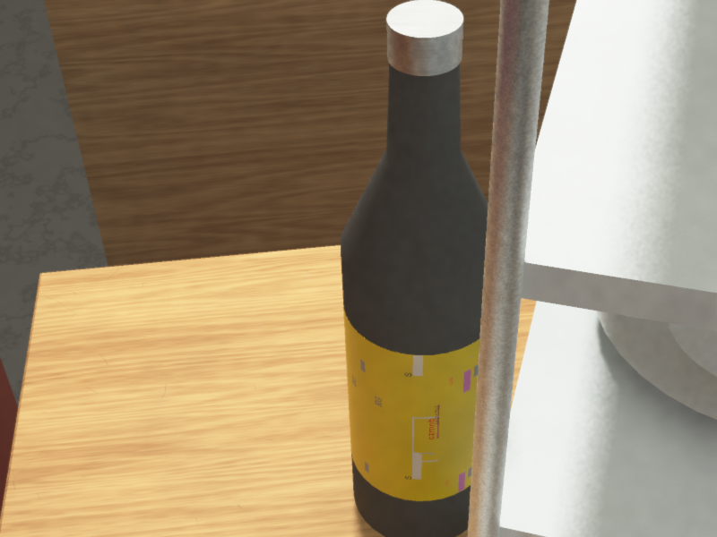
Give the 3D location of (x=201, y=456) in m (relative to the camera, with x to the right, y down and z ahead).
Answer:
(-0.093, 0.112, 0.653)

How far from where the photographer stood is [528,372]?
1.604 feet

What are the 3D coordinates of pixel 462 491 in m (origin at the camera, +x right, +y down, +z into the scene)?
(0.055, 0.118, 0.581)

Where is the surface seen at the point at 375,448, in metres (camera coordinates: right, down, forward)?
(0.009, 0.092, 0.561)

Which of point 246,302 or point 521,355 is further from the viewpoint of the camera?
point 246,302

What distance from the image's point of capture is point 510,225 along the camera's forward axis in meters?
0.32

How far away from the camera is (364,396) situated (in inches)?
21.31

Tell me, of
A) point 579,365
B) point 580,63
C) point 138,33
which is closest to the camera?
point 580,63

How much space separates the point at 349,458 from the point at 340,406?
0.134 feet

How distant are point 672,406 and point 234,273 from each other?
380 millimetres

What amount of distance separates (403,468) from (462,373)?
7.2cm

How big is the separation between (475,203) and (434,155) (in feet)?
0.12

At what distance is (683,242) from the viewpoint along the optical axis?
0.34 meters

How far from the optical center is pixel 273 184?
3.589 feet

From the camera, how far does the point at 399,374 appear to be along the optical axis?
1.686 ft

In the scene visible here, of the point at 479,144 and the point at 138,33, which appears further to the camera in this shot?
the point at 479,144

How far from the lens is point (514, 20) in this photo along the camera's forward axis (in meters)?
0.28

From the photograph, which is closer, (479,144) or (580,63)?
(580,63)

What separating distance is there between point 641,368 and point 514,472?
0.235 ft

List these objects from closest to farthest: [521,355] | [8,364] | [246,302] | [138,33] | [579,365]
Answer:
[579,365] < [521,355] < [246,302] < [138,33] < [8,364]

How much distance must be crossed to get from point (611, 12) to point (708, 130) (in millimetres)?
87

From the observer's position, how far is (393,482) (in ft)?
1.87

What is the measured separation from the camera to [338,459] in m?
0.65
